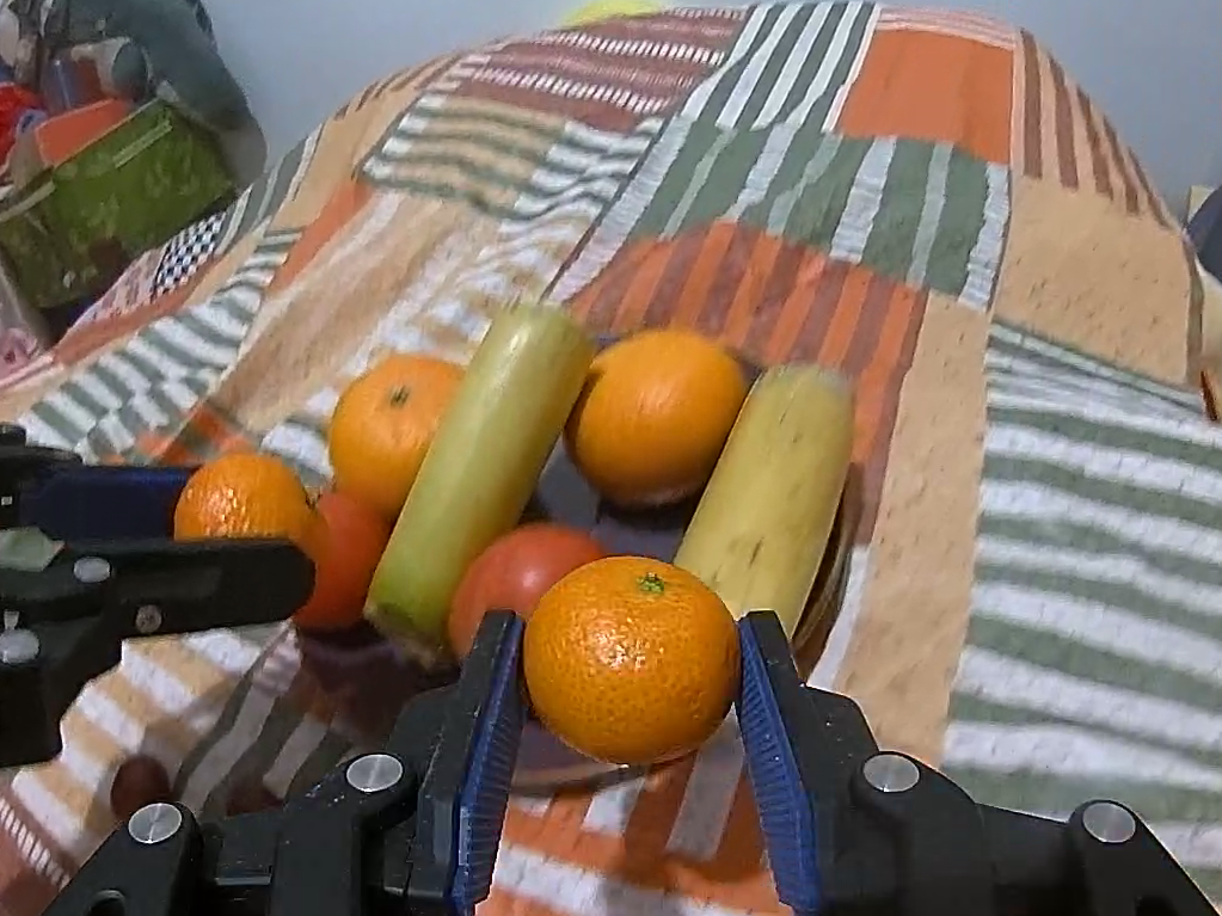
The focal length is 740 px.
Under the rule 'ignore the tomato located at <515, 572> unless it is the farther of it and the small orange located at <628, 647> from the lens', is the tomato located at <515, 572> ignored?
No.
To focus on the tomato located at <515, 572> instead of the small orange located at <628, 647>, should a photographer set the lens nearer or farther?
Farther.
